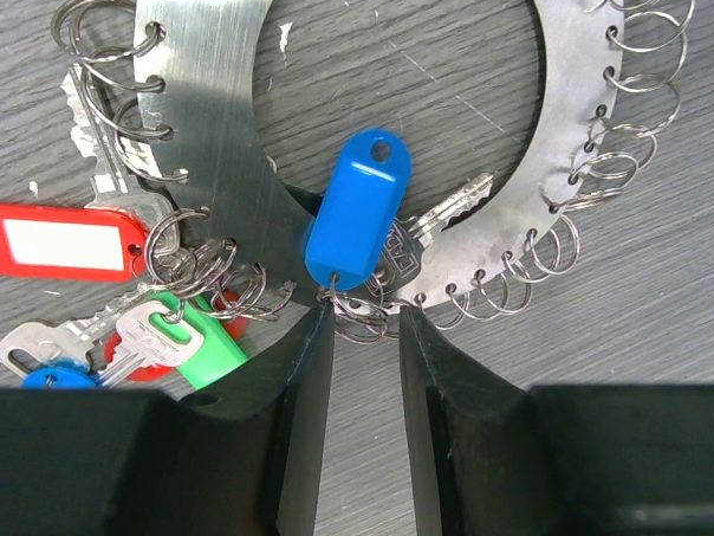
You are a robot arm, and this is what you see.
The red tag near (65, 240), as compared with the green-capped key near (206, 348), is found further to the left in the image.
The blue-capped key near (53, 376) is the target; the vertical direction the blue tag near (357, 205) needs to travel in the image is down.
To reach the blue-capped key near (53, 376), the green-capped key near (206, 348) would have to move horizontally in the image, toward the left.
The answer for where the green-capped key near (206, 348) is vertically in the image relative to the red tag near (65, 240) is down.
